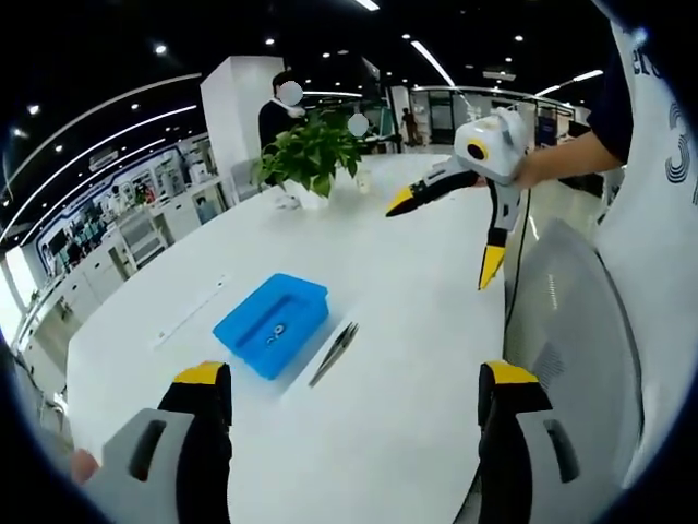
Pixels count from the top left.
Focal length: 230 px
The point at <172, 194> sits 246 cm from the camera.
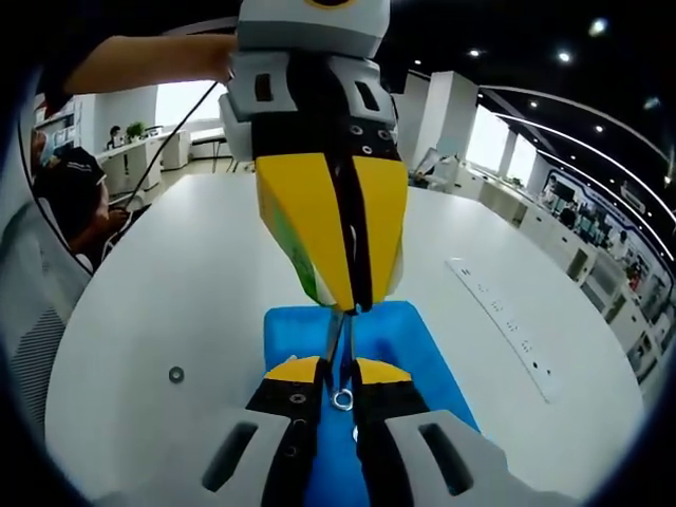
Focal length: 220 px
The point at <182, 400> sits 12 cm from the camera.
